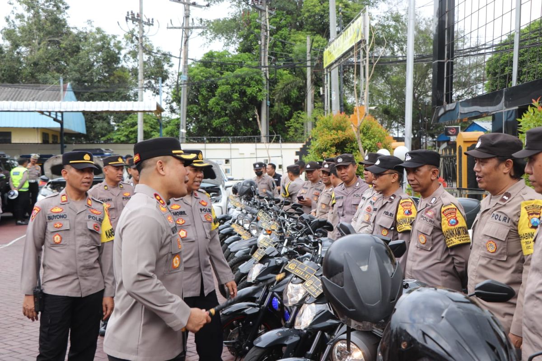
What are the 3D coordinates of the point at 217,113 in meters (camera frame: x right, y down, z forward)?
(-3.51, -4.37, 34.78)

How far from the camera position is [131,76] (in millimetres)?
40562

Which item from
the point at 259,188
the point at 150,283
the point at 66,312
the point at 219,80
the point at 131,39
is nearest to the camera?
the point at 150,283

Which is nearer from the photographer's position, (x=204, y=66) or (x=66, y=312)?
(x=66, y=312)

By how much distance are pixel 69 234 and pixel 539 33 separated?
6.75 meters

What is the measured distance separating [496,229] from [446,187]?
7802 mm

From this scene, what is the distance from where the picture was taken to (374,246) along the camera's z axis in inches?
90.4

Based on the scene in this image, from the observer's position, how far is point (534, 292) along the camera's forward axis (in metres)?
2.71

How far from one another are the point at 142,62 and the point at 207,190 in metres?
16.9

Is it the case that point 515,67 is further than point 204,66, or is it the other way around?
point 204,66

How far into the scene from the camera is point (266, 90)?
34.3m

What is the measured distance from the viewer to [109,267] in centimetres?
438

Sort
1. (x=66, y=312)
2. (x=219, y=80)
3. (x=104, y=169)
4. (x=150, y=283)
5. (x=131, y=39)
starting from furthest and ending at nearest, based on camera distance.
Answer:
(x=131, y=39) → (x=219, y=80) → (x=104, y=169) → (x=66, y=312) → (x=150, y=283)

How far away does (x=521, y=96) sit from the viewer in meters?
7.39

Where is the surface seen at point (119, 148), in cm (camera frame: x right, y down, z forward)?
(-842, -179, 2939)

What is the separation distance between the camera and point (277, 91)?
113 feet

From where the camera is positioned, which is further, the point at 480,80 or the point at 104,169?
the point at 480,80

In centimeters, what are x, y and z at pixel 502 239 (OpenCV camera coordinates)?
(143, 37, 327)

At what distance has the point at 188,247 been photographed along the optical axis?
4.23m

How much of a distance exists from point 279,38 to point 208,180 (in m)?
25.4

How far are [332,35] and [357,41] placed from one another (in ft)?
9.98

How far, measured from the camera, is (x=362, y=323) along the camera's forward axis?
2.14 meters

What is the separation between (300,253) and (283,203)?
4.02m
